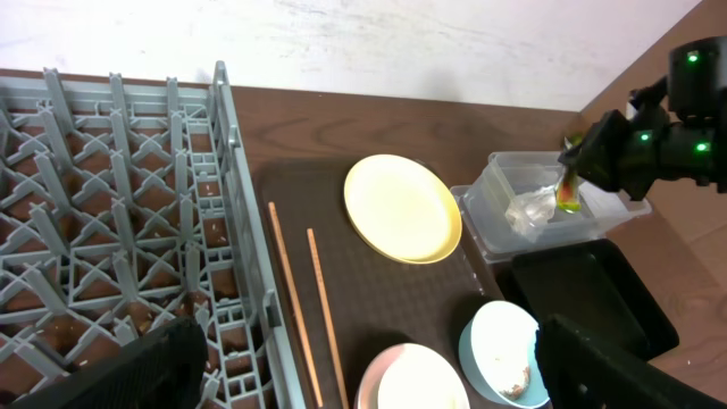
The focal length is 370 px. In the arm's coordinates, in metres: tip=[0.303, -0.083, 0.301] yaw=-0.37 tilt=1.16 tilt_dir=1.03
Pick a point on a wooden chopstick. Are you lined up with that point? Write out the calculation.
Wooden chopstick: pixel (270, 205)
Where the gripper would land if it went straight down: below the picture
Error right in the picture ≈ -0.013 m
Error up in the picture ≈ 0.254 m
Picture right, in the arm's axes = (cos(yaw), sin(yaw)) = (cos(-0.37), sin(-0.37)) = (0.932, -0.362)
Picture up, in the arm's axes = (-sin(yaw), cos(yaw)) = (0.362, 0.932)
Move = error right × picture right + error up × picture up = -0.013 × (0.932, -0.362) + 0.254 × (0.362, 0.932) = (0.080, 0.241) m
Goal = tip + move = (0.303, -0.083) + (0.080, 0.241) = (0.383, 0.158) m
Length of the move = √(0.080² + 0.241²) = 0.254 m
Lined up (within 0.02 m)? 0.254 ≥ 0.02, so no
